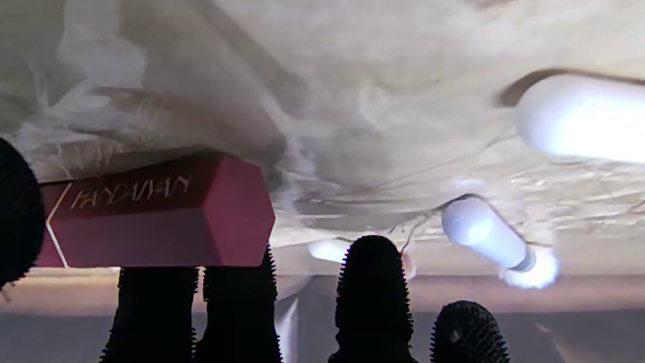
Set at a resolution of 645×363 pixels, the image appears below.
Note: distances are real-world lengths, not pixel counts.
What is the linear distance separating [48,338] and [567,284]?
0.486 metres

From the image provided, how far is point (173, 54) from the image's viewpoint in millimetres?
66

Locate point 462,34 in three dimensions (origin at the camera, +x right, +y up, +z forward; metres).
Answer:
(0.017, 0.018, 0.066)

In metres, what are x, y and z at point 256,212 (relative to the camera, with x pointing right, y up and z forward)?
(-0.015, -0.007, 0.108)

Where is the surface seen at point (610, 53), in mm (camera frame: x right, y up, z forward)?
(38, 17, 73)

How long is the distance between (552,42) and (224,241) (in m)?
0.063

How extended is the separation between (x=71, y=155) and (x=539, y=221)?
0.544ft

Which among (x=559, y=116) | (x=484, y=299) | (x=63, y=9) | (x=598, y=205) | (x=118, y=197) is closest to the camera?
(x=63, y=9)

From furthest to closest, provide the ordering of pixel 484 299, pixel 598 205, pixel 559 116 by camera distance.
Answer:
pixel 484 299 > pixel 598 205 > pixel 559 116

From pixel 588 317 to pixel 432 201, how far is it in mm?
383

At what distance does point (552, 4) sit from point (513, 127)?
3.9cm

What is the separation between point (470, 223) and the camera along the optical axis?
0.505 ft

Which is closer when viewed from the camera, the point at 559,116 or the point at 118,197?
the point at 559,116

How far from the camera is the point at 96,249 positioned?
10.5 centimetres

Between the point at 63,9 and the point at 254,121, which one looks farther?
the point at 254,121

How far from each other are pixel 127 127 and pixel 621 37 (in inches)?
2.98

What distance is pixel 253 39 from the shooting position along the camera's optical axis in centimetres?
6.3

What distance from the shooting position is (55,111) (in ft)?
0.259

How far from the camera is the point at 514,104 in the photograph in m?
0.088

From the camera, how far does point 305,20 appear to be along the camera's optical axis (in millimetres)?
61

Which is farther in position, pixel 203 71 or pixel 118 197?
pixel 118 197

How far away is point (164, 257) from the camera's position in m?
0.101

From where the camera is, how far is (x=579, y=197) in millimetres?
159
